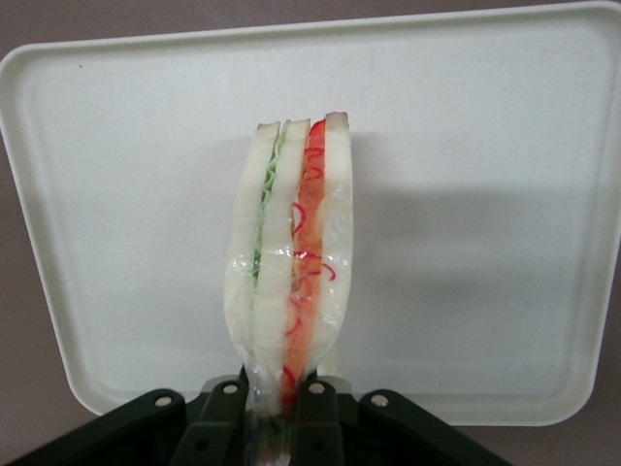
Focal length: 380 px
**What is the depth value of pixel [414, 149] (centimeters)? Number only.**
23.0

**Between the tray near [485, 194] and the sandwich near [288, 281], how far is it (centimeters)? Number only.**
15.3

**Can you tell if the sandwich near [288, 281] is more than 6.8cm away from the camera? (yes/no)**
Yes

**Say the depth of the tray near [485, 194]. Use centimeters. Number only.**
23.3

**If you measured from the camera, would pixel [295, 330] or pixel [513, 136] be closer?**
pixel [295, 330]

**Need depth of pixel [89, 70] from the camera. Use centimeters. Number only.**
23.2

